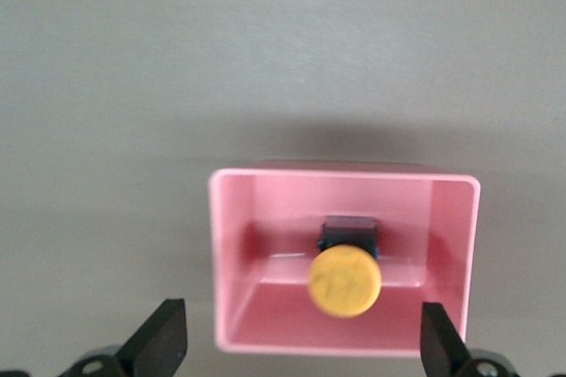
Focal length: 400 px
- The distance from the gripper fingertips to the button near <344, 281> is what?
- My estimate: 5.1 centimeters.
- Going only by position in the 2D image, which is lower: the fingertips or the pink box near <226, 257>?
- In the 2D image, the fingertips appear lower than the pink box near <226, 257>.
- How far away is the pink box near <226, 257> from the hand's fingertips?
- approx 8.5 centimeters
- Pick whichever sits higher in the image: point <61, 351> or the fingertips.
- The fingertips are higher in the image.
